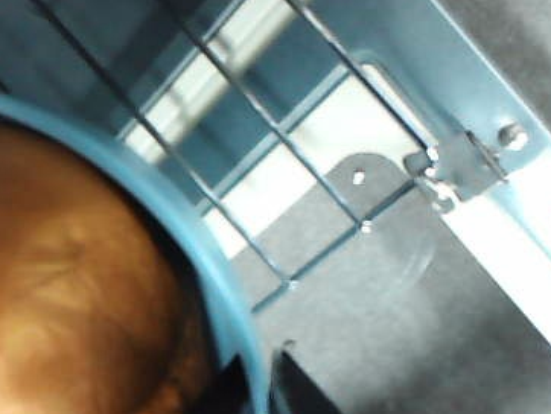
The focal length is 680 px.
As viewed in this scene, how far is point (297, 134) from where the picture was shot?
20.5 cm

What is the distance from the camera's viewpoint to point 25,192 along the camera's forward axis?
119mm

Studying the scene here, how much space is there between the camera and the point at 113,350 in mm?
116

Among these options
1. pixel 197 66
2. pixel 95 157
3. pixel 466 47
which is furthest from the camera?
pixel 197 66

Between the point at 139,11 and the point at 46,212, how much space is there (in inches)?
3.85

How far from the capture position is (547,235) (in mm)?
191

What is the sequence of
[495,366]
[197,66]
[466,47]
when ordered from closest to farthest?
[466,47] → [197,66] → [495,366]

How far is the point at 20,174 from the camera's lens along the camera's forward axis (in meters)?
0.12

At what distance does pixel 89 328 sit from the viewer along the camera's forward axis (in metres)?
0.11

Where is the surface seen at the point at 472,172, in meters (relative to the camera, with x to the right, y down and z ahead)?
(0.055, -0.010, 0.193)

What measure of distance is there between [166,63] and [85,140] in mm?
98

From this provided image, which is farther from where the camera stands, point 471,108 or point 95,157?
point 471,108

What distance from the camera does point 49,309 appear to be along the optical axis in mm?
111

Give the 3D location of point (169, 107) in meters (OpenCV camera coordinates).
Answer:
(-0.032, -0.030, 0.210)

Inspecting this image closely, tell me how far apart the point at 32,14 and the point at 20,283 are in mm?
133

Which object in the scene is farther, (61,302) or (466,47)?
(466,47)

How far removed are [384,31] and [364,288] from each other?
0.09 metres

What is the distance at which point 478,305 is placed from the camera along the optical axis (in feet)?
0.73

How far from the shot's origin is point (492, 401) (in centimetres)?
22.8

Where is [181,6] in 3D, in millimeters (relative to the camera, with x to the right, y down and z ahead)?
(-26, -55, 191)

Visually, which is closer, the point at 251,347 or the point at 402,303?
the point at 251,347

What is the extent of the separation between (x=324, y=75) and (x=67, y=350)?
0.357 ft

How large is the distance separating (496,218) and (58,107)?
0.14 metres
